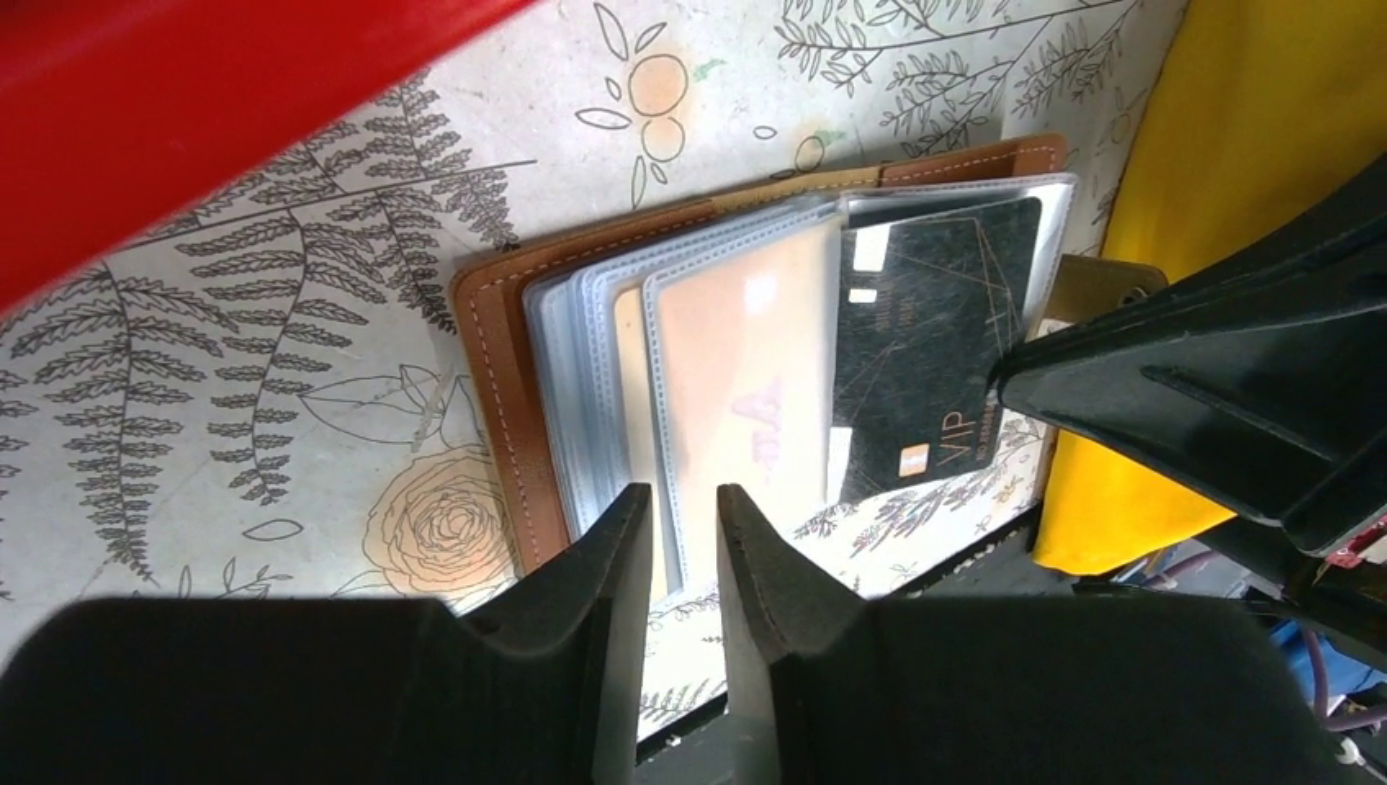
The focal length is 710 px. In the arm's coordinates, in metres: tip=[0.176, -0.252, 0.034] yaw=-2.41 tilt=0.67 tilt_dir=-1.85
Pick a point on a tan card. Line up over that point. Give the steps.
Tan card: at (745, 375)
Spot straight below the gripper: (661, 464)
Error right in the picture ≈ 0.023 m
Error up in the picture ≈ 0.015 m
Picture right, in the arm's axes = (cos(yaw), sin(yaw)) = (cos(-2.41), sin(-2.41)) = (-0.744, -0.668)
Picture up, in the arm's axes = (-sin(yaw), cos(yaw)) = (0.668, -0.744)
Move = error right × picture right + error up × picture up = 0.023 × (-0.744, -0.668) + 0.015 × (0.668, -0.744) = (-0.007, -0.027) m
Target = tip + move = (0.176, -0.252) + (-0.007, -0.027) = (0.169, -0.279) m
Length of the move = √((-0.007)² + (-0.027)²) = 0.028 m
Already lined up (within 0.02 m)? 0.028 ≥ 0.02, so no
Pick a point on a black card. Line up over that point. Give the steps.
Black card: at (934, 345)
Spot straight below the gripper: (661, 464)
Error right in the picture ≈ 0.078 m
Error up in the picture ≈ 0.012 m
Picture right, in the arm's axes = (cos(yaw), sin(yaw)) = (cos(-2.41), sin(-2.41)) = (-0.744, -0.668)
Picture up, in the arm's axes = (-sin(yaw), cos(yaw)) = (0.668, -0.744)
Move = error right × picture right + error up × picture up = 0.078 × (-0.744, -0.668) + 0.012 × (0.668, -0.744) = (-0.050, -0.061) m
Target = tip + move = (0.176, -0.252) + (-0.050, -0.061) = (0.126, -0.313) m
Length of the move = √((-0.050)² + (-0.061)²) = 0.079 m
Already lined up (within 0.02 m)? 0.079 ≥ 0.02, so no
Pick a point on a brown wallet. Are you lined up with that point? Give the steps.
Brown wallet: at (499, 393)
Spot straight below the gripper: (661, 464)
Error right in the picture ≈ -0.030 m
Error up in the picture ≈ 0.024 m
Picture right, in the arm's axes = (cos(yaw), sin(yaw)) = (cos(-2.41), sin(-2.41)) = (-0.744, -0.668)
Picture up, in the arm's axes = (-sin(yaw), cos(yaw)) = (0.668, -0.744)
Move = error right × picture right + error up × picture up = -0.030 × (-0.744, -0.668) + 0.024 × (0.668, -0.744) = (0.038, 0.002) m
Target = tip + move = (0.176, -0.252) + (0.038, 0.002) = (0.214, -0.250) m
Length of the move = √(0.038² + 0.002²) = 0.038 m
Lined up (within 0.02 m)? 0.038 ≥ 0.02, so no
